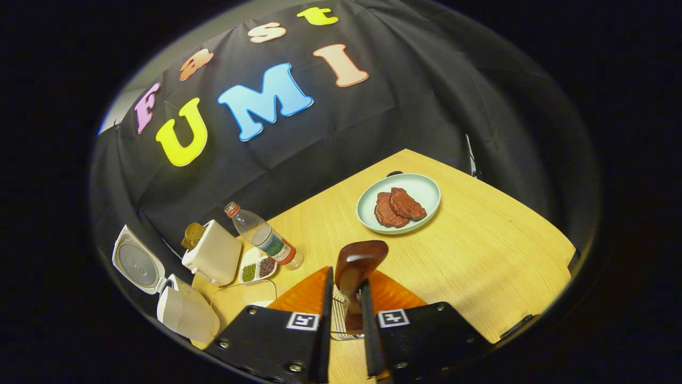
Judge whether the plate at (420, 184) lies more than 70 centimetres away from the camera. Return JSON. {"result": false}
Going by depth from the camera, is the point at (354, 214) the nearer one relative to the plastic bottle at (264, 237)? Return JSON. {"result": false}
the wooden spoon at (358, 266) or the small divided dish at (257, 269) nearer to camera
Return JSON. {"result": "wooden spoon"}
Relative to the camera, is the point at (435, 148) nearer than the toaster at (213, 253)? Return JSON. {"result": false}
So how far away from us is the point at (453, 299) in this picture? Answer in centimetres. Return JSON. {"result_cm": 15.9}
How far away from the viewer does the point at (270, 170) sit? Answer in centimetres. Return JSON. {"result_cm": 67.2}
